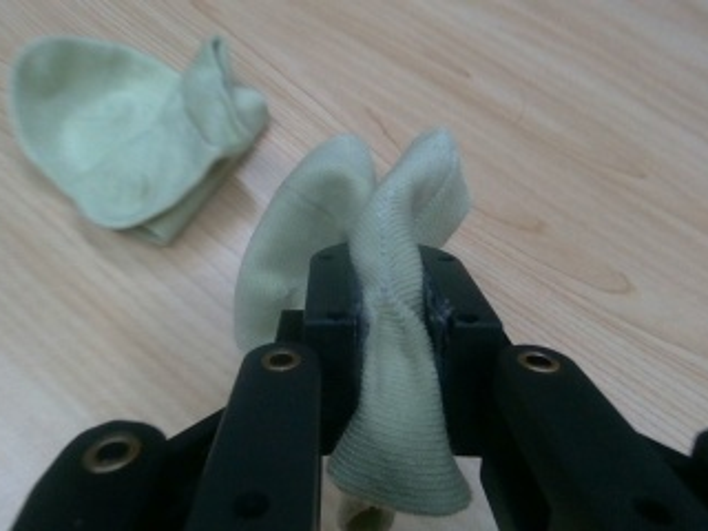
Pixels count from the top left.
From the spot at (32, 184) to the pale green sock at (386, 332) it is 0.18 m.
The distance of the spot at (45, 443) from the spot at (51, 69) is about 0.15 m.
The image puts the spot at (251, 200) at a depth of 0.20 m.
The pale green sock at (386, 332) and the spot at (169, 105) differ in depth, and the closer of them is the pale green sock at (386, 332).
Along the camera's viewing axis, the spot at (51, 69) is 0.19 m out.
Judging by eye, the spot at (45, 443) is 0.15 m from the camera.
